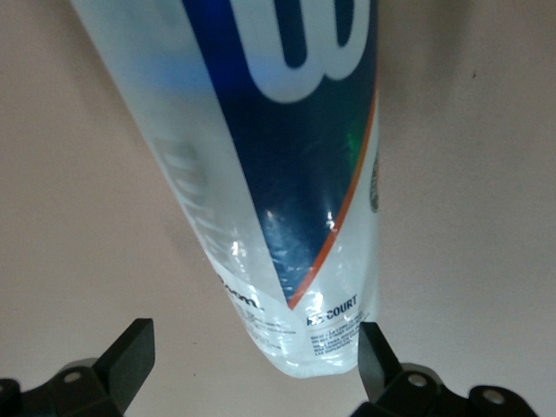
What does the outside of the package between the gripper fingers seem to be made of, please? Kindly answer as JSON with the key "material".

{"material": "plastic"}

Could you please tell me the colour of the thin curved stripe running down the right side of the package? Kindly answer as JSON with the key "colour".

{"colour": "orange-red"}

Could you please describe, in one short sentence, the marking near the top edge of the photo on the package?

It has large, pale, rounded lettering that is partly cut off by the top of the photo.

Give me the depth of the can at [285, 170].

8.6 centimetres

